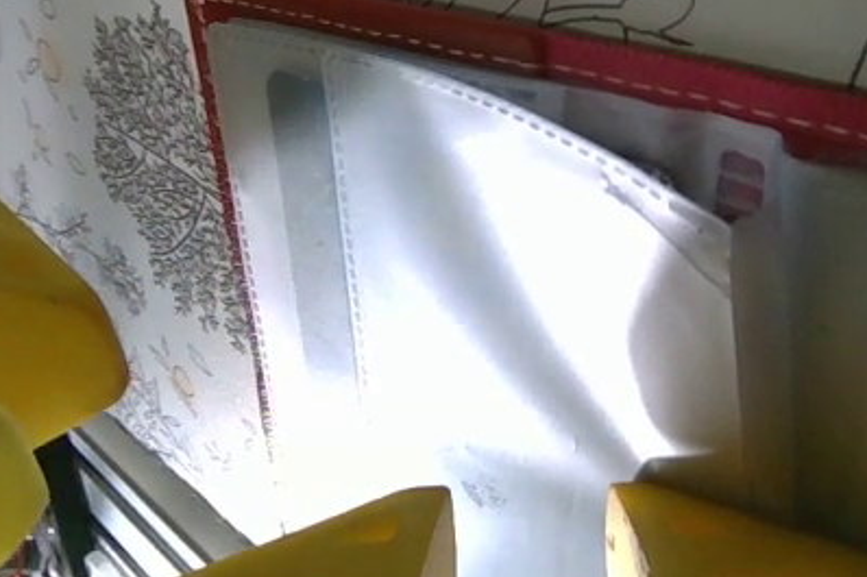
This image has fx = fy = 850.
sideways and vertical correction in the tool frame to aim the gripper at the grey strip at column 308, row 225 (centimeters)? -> left 2.9 cm, up 2.2 cm
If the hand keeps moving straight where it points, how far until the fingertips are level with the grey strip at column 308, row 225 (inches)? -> 1.2 in
